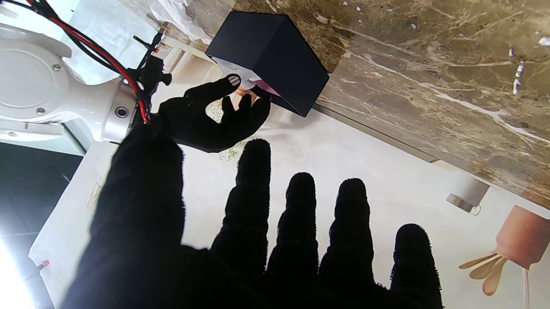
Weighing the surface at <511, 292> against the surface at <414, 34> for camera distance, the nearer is the surface at <414, 34>.
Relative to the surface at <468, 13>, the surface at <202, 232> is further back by sixty-one centimetres.
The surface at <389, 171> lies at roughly fifty-six centimetres from the camera.
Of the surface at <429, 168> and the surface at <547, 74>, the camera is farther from the surface at <429, 168>.
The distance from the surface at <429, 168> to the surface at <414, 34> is forty-three centimetres.
